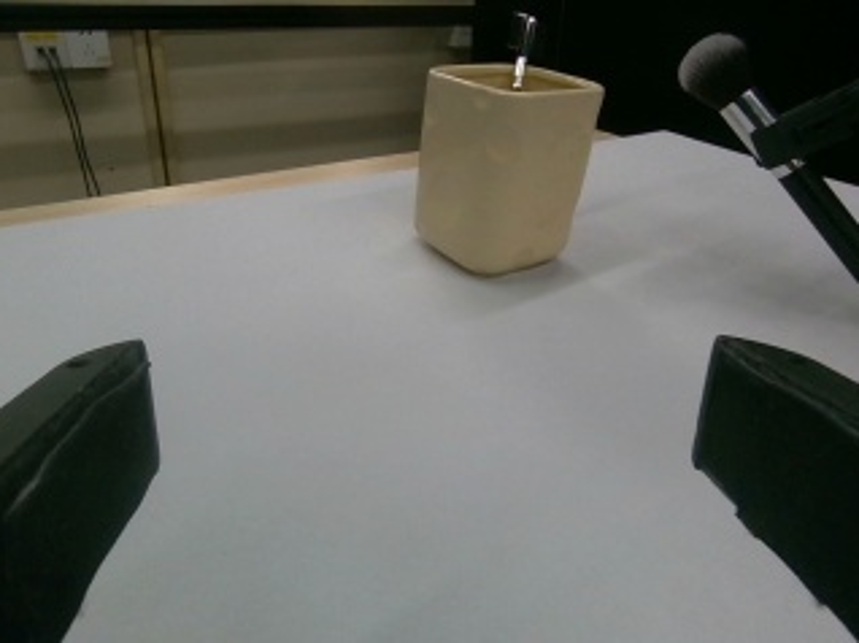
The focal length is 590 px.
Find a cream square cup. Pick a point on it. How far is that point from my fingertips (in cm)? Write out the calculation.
Where the fingertips would meet: pixel (418, 363), depth ≈ 11.4 cm
Cream square cup: pixel (503, 144), depth ≈ 30.9 cm
Forward = object depth - fingertip depth = 30.9 - 11.4 = 19.5 cm
Right of the fingertips ≈ 6.2 cm
Down from the fingertips ≈ -10.3 cm
Straight-line distance = √(forward² + right² + down²) = √(19.5² + 6.2² + (-10.3)²) = 22.9 cm
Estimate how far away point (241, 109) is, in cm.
153.7
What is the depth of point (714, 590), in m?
0.189
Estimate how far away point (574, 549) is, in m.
0.199
